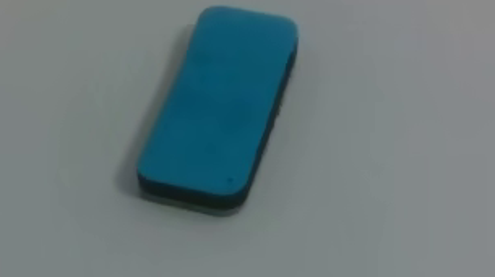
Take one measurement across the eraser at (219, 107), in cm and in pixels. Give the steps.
Real size ≈ 4.7 cm
Opposite edges: (168, 89), (272, 126)
Size in the image = √((272 − 168)² + (126 − 89)²) = 110 px
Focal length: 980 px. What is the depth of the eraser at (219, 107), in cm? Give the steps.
Distance from the camera = focal length × real size / size in the image = 980 × 4.7 / 110 = 41.9 cm
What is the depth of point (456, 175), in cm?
41.8
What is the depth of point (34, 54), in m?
0.46
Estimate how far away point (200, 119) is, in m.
0.41
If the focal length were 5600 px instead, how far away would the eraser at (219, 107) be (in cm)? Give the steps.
Distance from the camera = focal length × real size / size in the image = 5600 × 4.7 / 110 = 239.3 cm
